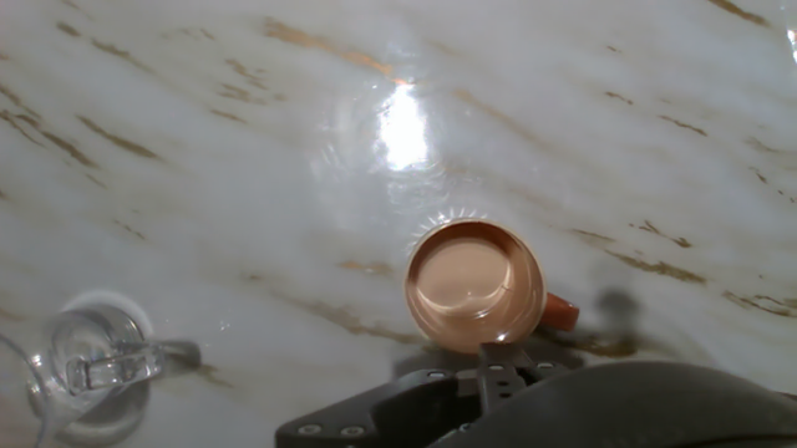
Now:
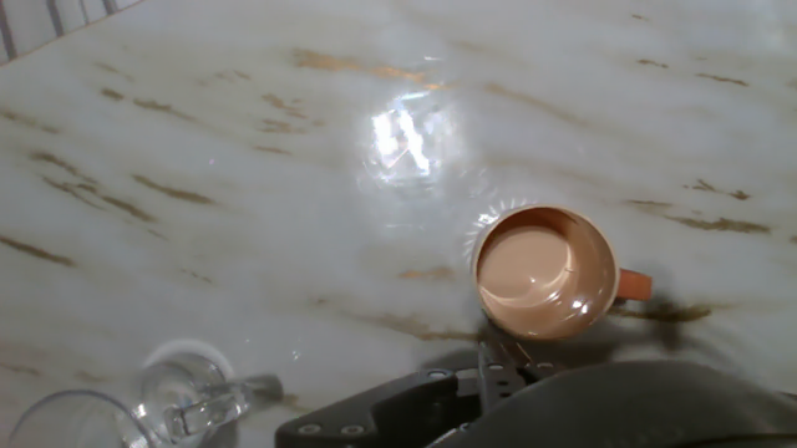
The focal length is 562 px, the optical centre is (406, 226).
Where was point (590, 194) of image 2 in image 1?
[539, 217]
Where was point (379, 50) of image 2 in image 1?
[354, 34]
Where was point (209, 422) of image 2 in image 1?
[116, 379]
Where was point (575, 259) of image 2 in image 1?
[513, 278]
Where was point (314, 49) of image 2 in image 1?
[289, 20]
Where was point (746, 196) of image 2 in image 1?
[688, 244]
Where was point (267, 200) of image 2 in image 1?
[214, 167]
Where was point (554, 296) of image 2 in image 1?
[486, 311]
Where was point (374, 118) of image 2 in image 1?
[337, 103]
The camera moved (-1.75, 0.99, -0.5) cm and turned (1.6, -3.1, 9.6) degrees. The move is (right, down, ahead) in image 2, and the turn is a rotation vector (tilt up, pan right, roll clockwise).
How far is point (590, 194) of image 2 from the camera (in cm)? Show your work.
Same point in image 1: (539, 217)
Lens distortion: small
With the camera's turn undone = (539, 217) rotated by (-1.6, 3.1, -9.6) degrees = (569, 208)
Disparity in x = 569 − 590 = -21 px
Pixels from centre = 569 − 406 = 163 px
Depth = (focal length × move right − pixels from centre × move ahead) / disparity = (562 × (-1.75) − 163 × (-0.5)) / (-21) = (-983.5 − (-81.5)) / (-21) = -902 / (-21) = 43.0 cm
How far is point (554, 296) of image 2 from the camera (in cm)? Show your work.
Same point in image 1: (486, 311)
Lens distortion: small
With the camera's turn undone = (486, 311) rotated by (-1.6, 3.1, -9.6) degrees = (532, 311)
Disparity in x = 532 − 554 = -22 px
Pixels from centre = 532 − 406 = 126 px
Depth = (focal length × move right − pixels from centre × move ahead) / disparity = (562 × (-1.75) − 126 × (-0.5)) / (-22) = (-983.5 − (-63)) / (-22) = -920.5 / (-22) = 41.8 cm
